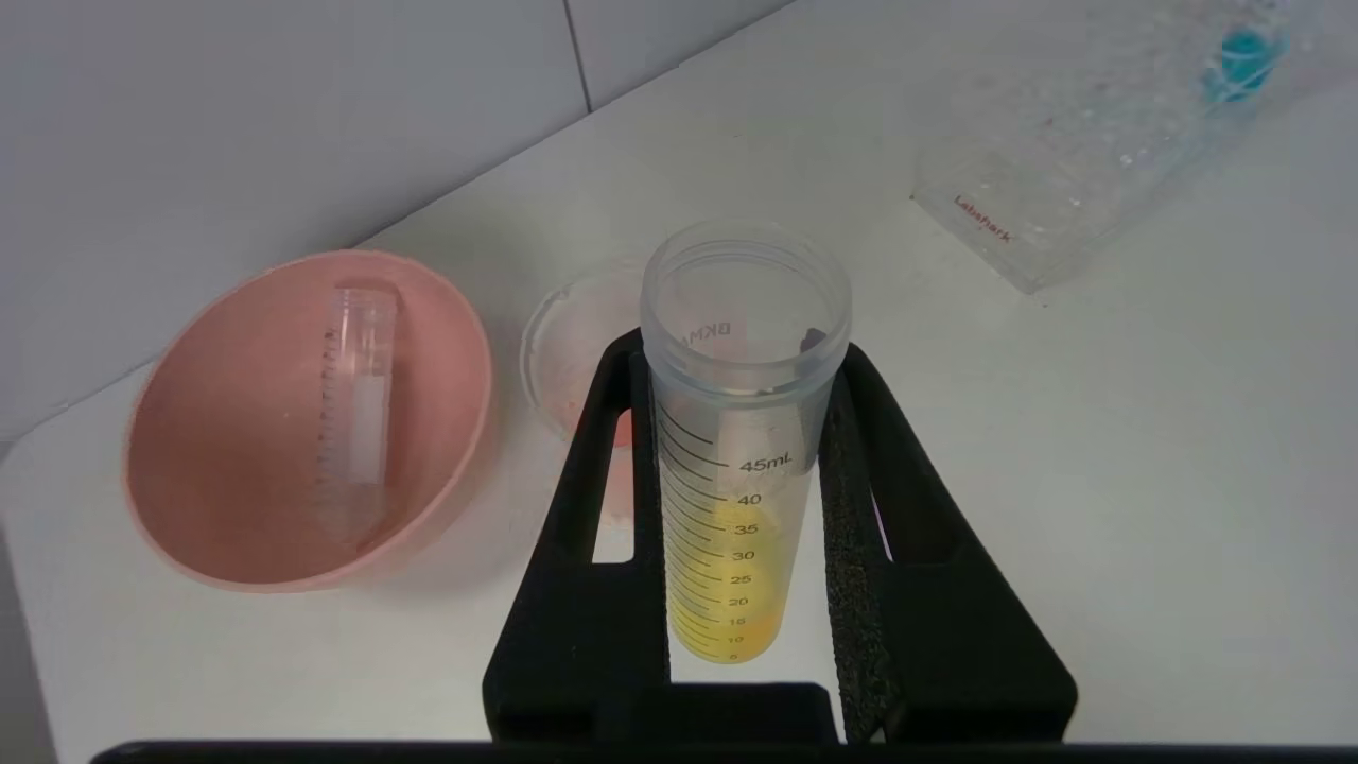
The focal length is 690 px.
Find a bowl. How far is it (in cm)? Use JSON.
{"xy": [213, 532], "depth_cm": 28.0}
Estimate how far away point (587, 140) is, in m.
0.426
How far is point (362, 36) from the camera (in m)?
0.318
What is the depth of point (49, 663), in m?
0.313
